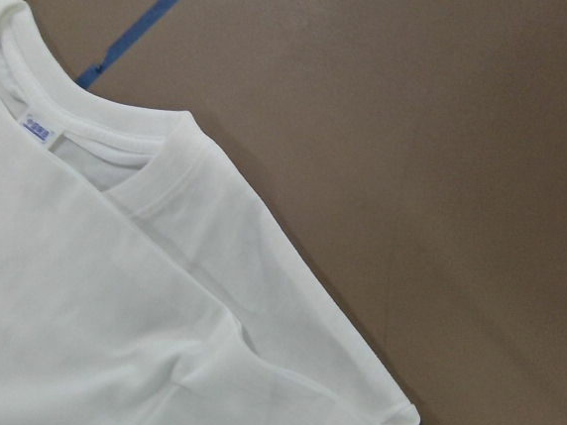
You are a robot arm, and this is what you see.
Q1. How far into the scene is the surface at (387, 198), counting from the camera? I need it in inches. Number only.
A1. 9.5

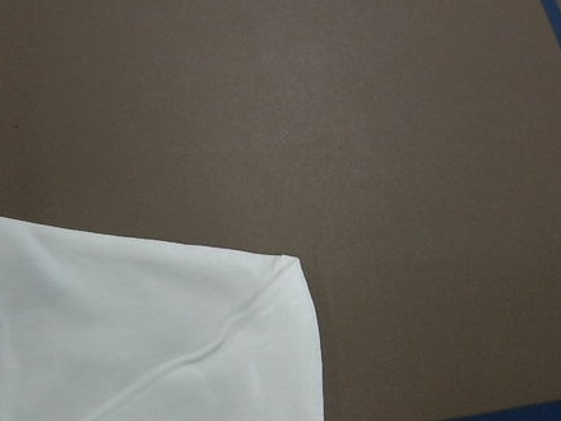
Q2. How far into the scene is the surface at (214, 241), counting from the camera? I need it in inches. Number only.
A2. 11.8

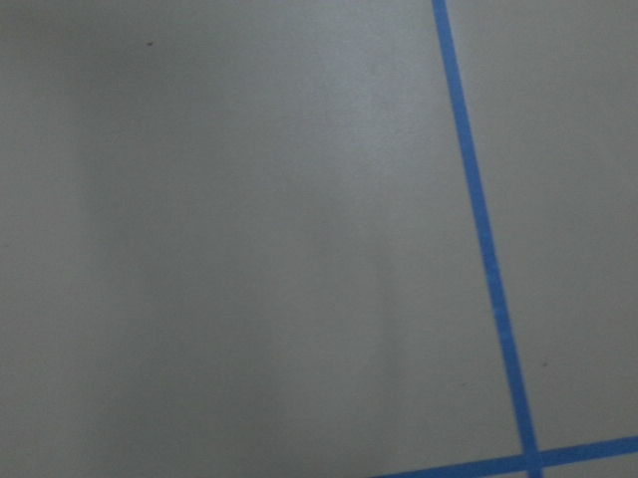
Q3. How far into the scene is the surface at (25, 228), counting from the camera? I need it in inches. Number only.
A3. 12.5

